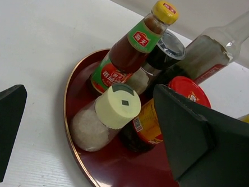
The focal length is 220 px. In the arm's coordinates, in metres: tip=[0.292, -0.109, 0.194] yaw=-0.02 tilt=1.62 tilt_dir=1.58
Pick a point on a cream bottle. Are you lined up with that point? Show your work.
Cream bottle: at (111, 109)
Where the gripper would land if lowered straight down: (23, 167)
Error right in the picture: about 0.063 m
Error up in the picture: about 0.041 m
Picture right, in the arm's axes = (cos(yaw), sin(yaw)) = (cos(-0.02), sin(-0.02)) = (1.000, -0.020)
Picture up, in the arm's axes = (-sin(yaw), cos(yaw)) = (0.020, 1.000)
Move = error right * picture right + error up * picture up = 0.063 * (1.000, -0.020) + 0.041 * (0.020, 1.000) = (0.064, 0.040) m
Target = tip + move = (0.292, -0.109) + (0.064, 0.040) = (0.356, -0.069) m
Distance to move = sqrt(0.064^2 + 0.040^2) = 0.075 m
Lined up (within 0.02 m)? 0.075 >= 0.02, so no
